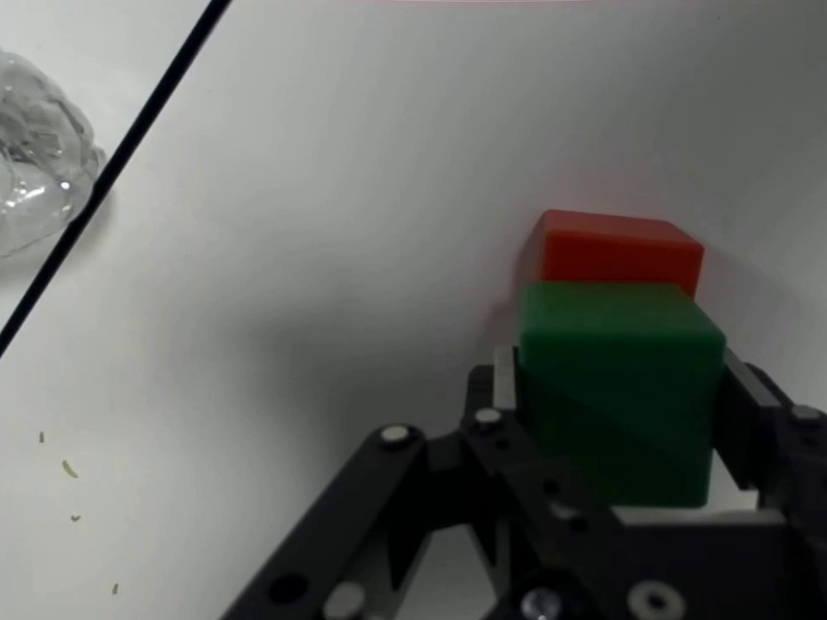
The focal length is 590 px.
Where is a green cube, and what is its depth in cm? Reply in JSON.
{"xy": [622, 343], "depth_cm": 14.5}
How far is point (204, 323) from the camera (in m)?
0.256
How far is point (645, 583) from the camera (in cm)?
7.4
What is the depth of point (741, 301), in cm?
23.8
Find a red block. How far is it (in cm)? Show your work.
Pixel: (602, 248)
Endpoints: (544, 243), (700, 261)
Span in the image = sqrt((700 - 544)^2 + (261 - 243)^2) = 157 px
Real span ≈ 5.1 cm
Depth = focal length * real span / span in the image = 590 * 5.1 / 157 = 19.2 cm
